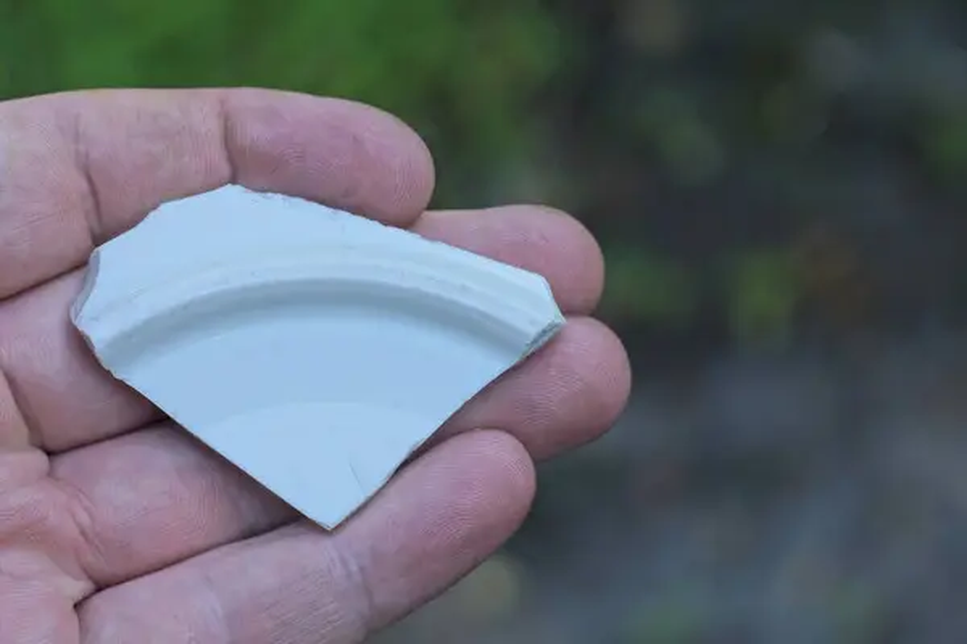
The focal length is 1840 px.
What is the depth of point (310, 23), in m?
0.39
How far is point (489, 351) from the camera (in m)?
0.30
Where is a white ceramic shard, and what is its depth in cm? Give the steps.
Location: (303, 335)
Opposite edges: (76, 306), (540, 345)
Apparent span = √((540 − 76)² + (345 − 306)²) = 466 px
Real span ≈ 7.6 cm
Depth = focal length × real span / apparent span = 1840 × 7.6 / 466 = 30.0 cm
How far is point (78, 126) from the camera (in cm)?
30.2
